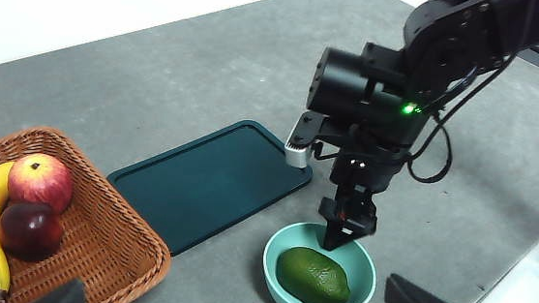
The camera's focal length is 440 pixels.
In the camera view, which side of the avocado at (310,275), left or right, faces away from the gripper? right
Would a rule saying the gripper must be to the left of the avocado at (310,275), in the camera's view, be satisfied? yes
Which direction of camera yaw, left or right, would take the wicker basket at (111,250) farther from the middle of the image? right
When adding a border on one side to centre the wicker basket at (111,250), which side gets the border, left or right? left
